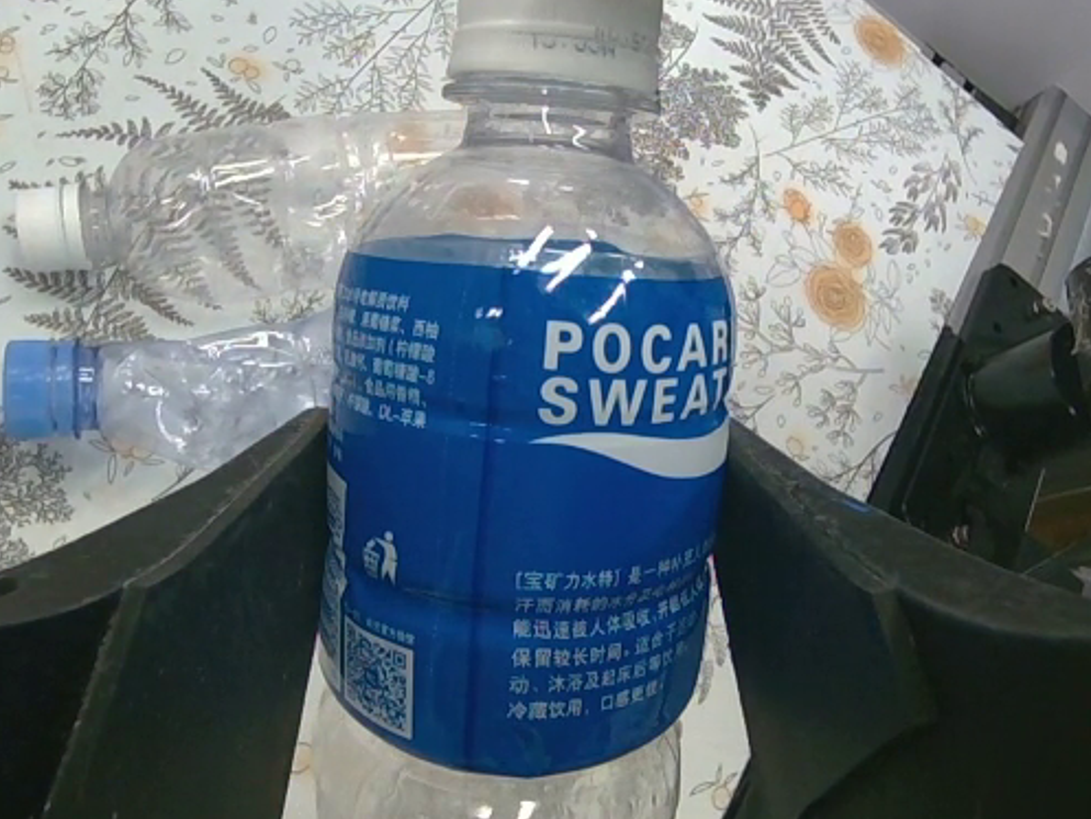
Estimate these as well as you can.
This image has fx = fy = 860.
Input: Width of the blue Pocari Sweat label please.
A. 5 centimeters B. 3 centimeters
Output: A. 5 centimeters
